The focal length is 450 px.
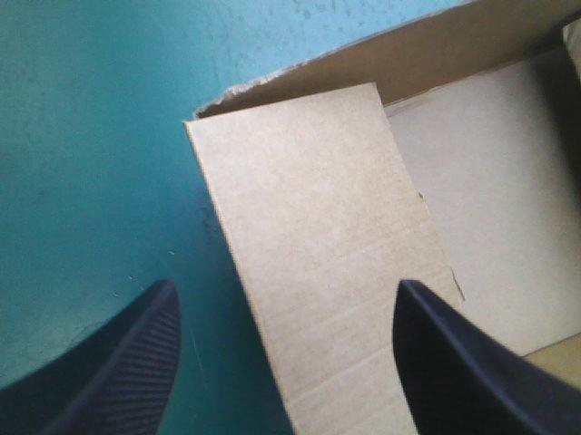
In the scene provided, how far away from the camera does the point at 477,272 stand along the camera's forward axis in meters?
0.294

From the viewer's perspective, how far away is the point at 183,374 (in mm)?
280

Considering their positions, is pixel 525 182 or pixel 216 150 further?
pixel 525 182

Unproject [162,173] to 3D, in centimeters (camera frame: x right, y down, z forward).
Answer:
(-8.4, -1.5, 30.2)

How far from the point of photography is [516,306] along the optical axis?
11.43 inches

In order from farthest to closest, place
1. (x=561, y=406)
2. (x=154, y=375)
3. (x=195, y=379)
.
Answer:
(x=195, y=379), (x=154, y=375), (x=561, y=406)

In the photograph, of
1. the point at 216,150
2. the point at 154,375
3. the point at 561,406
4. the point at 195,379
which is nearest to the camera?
the point at 561,406

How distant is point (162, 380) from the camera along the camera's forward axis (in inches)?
4.07

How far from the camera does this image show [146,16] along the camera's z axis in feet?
1.045

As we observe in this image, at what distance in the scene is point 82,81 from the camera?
1.020 ft

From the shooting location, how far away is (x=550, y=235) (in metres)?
0.298

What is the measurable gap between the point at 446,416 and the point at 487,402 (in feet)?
0.065

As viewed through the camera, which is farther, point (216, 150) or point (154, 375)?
point (216, 150)

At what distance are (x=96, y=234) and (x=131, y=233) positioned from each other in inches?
0.88

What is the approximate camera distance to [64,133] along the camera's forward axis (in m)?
0.305

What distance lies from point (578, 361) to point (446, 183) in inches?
5.18

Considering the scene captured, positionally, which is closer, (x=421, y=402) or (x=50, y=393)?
(x=50, y=393)

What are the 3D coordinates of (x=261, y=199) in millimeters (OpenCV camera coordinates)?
(-9, 2, 164)

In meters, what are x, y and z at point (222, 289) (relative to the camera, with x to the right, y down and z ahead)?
(-0.041, 0.061, 0.290)

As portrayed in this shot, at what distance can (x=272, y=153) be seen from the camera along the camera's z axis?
0.559 ft

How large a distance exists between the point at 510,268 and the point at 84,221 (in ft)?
0.916

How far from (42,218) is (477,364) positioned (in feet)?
0.958

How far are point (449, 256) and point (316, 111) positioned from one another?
164mm
